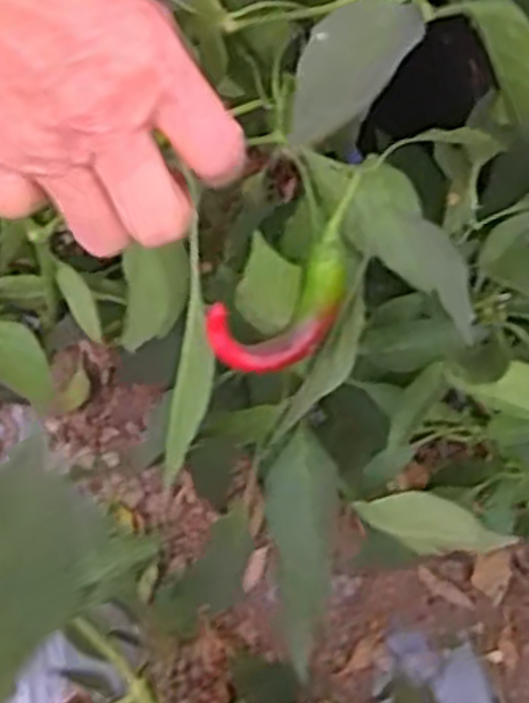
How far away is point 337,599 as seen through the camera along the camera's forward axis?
735mm

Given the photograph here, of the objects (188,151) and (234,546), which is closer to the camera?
(188,151)

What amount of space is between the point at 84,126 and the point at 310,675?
53.3 centimetres

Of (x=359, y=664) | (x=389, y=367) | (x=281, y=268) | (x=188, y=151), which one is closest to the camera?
(x=188, y=151)

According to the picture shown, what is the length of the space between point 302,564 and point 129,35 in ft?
1.776

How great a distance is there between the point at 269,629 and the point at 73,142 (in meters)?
0.520

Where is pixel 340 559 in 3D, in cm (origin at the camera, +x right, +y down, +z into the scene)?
(5.9, 16.0, 74.6)

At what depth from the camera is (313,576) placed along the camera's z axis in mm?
743

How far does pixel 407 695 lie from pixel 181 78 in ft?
1.785

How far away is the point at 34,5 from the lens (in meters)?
0.272

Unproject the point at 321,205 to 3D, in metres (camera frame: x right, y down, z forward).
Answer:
(0.025, -0.065, 0.413)

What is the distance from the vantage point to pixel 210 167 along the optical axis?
30.5cm

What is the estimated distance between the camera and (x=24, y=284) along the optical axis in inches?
19.14

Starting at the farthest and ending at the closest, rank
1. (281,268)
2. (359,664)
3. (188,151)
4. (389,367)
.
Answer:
(359,664), (389,367), (281,268), (188,151)

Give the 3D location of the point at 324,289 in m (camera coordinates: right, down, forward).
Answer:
(0.023, -0.024, 0.360)

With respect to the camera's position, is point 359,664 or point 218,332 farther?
point 359,664

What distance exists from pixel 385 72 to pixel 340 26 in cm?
2.4

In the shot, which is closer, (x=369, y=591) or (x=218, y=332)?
(x=218, y=332)

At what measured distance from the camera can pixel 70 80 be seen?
0.918 ft

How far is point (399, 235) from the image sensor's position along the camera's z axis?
1.375 ft

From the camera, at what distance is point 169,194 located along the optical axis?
0.302 metres

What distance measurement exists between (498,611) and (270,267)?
458 mm

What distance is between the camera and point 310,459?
0.773 meters
